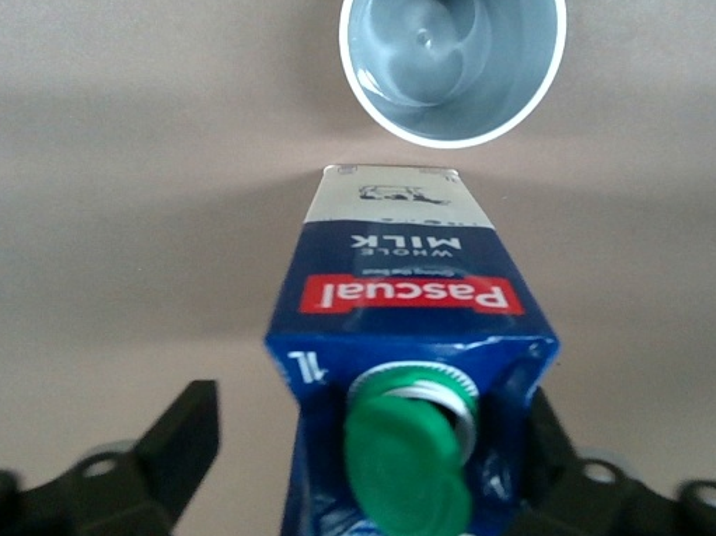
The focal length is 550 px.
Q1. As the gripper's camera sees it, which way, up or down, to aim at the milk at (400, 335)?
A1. up

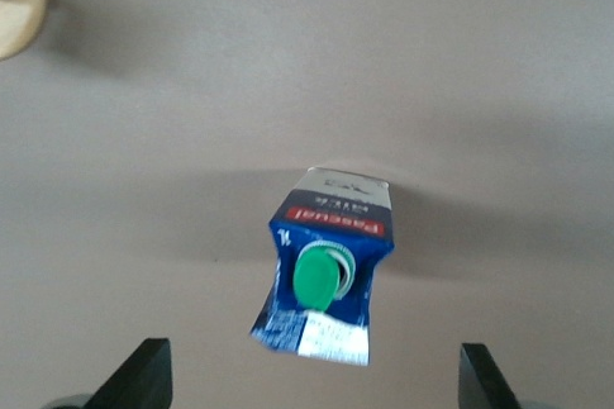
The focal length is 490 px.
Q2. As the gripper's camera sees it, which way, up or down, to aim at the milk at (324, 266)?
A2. up

